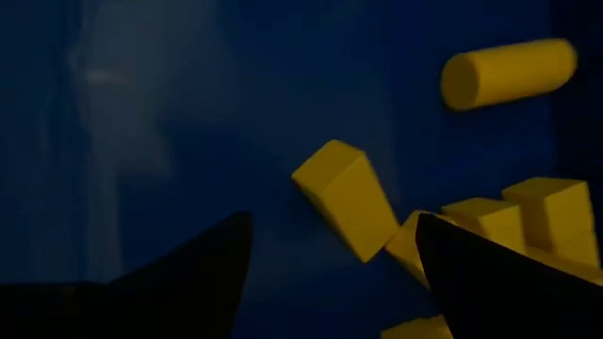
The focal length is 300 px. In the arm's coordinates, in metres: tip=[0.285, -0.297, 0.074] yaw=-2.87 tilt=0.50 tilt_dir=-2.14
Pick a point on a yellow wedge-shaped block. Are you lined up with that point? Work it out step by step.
Yellow wedge-shaped block: pixel (553, 199)
Spot straight below the gripper: (288, 204)
Error right in the image ≈ 0.127 m
Error up in the image ≈ 0.002 m
Image right, in the arm's axes = (cos(yaw), sin(yaw)) = (cos(-2.87), sin(-2.87)) = (-0.963, -0.268)
Image up, in the arm's axes = (-sin(yaw), cos(yaw)) = (0.268, -0.963)
Move = error right × image right + error up × image up = 0.127 × (-0.963, -0.268) + 0.002 × (0.268, -0.963) = (-0.122, -0.036) m
New position = tip + move = (0.285, -0.297) + (-0.122, -0.036) = (0.163, -0.333) m
Distance to move = √((-0.122)² + (-0.036)²) = 0.127 m
Lined up (within 0.02 m)? 0.127 ≥ 0.02, so no
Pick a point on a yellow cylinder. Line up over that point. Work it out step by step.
Yellow cylinder: pixel (493, 75)
Spot straight below the gripper: (288, 204)
Error right in the image ≈ 0.098 m
Error up in the image ≈ 0.066 m
Image right, in the arm's axes = (cos(yaw), sin(yaw)) = (cos(-2.87), sin(-2.87)) = (-0.963, -0.268)
Image up, in the arm's axes = (-sin(yaw), cos(yaw)) = (0.268, -0.963)
Move = error right × image right + error up × image up = 0.098 × (-0.963, -0.268) + 0.066 × (0.268, -0.963) = (-0.077, -0.090) m
New position = tip + move = (0.285, -0.297) + (-0.077, -0.090) = (0.208, -0.387) m
Distance to move = √((-0.077)² + (-0.090)²) = 0.118 m
Lined up before moving (within 0.02 m)? 0.118 ≥ 0.02, so no
